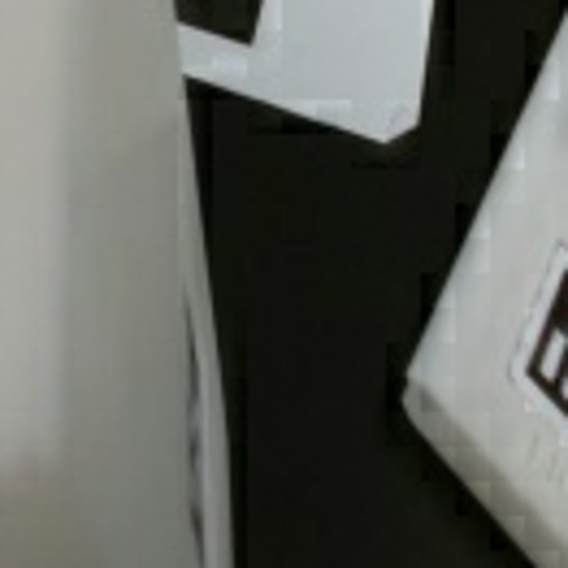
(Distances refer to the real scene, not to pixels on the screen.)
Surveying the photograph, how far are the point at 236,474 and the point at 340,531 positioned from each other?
0.081ft

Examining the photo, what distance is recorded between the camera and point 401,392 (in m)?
0.165

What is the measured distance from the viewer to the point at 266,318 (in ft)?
0.563

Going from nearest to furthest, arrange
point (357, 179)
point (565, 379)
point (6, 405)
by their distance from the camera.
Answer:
point (6, 405), point (565, 379), point (357, 179)

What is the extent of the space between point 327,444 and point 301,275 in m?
0.027

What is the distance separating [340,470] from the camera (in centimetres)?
15.8

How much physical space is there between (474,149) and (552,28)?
1.40 inches

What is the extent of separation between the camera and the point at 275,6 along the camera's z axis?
0.679 ft

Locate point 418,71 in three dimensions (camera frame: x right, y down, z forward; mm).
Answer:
(38, -34, 196)

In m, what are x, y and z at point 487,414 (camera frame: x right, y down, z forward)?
(0.044, 0.016, 0.150)

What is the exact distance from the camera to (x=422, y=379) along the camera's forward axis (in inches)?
6.06

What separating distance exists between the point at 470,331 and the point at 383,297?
2.4 centimetres

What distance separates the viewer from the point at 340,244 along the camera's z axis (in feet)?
0.585

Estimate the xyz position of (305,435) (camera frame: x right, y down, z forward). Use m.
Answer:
(0.005, 0.020, 0.161)

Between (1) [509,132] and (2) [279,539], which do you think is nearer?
(2) [279,539]

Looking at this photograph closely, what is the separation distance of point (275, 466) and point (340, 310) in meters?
0.029

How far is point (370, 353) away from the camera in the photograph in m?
0.168

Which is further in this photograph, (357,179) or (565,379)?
(357,179)

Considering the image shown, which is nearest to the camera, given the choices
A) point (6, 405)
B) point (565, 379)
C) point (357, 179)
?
point (6, 405)

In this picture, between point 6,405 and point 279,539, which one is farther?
point 279,539

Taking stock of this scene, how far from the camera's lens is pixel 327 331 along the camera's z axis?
0.170 meters

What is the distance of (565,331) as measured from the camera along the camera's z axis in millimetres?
155
